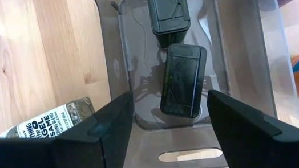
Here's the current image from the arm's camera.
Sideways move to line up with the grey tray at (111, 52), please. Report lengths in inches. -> Left by 2.4 in.
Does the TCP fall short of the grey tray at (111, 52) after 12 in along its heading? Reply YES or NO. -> NO.
